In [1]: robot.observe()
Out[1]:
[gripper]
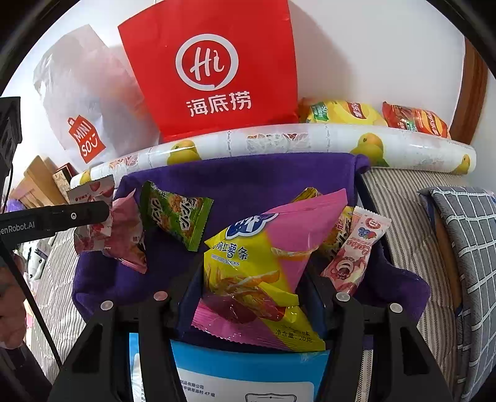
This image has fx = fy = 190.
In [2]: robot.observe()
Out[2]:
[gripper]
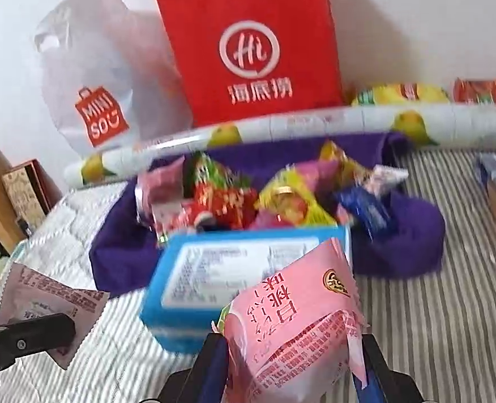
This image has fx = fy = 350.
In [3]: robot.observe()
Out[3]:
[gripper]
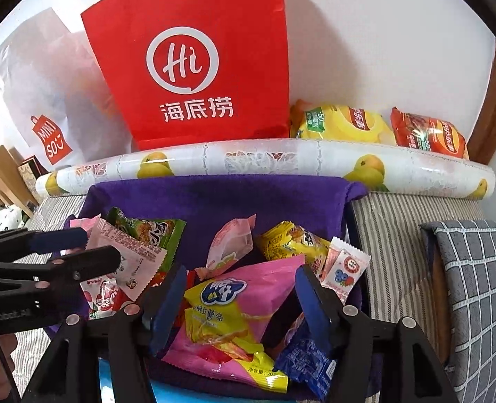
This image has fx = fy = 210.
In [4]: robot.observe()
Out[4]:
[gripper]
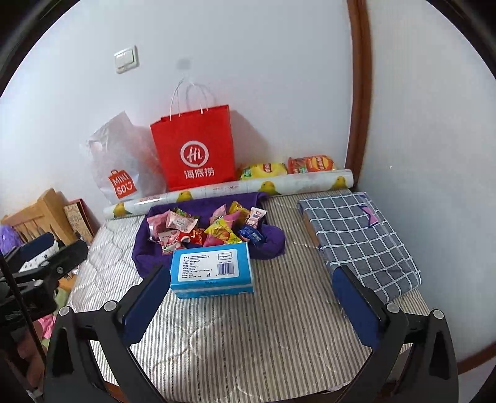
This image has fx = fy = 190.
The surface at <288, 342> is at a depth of 26.9 cm.
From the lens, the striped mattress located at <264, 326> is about 29.7 cm away.
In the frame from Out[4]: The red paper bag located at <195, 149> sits 51.5 cm from the camera.
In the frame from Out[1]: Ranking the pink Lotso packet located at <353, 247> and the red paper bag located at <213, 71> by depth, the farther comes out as the red paper bag.
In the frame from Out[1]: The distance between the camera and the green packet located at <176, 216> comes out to 18.5 cm.
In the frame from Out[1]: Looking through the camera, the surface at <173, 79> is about 20.1 cm away.
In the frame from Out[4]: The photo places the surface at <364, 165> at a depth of 65.2 cm.
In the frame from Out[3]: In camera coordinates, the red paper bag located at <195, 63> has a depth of 18.9 cm.
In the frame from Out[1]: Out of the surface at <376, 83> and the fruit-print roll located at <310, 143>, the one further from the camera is the surface at <376, 83>.
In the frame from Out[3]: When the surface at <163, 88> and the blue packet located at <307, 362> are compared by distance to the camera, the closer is the blue packet located at <307, 362>.
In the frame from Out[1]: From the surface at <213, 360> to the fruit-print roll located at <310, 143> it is 23.4 cm.
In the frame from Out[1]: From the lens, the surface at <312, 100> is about 29.6 cm away.
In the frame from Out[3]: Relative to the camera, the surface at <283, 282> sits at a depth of 12.5 cm.
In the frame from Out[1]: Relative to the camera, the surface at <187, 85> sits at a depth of 21.0 cm.
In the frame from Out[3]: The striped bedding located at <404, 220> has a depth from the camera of 21.9 cm.
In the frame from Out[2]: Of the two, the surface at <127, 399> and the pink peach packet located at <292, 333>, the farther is the surface at <127, 399>.
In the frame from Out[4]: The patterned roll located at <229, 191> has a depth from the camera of 55.6 cm.
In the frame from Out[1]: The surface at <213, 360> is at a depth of 8.4 cm.
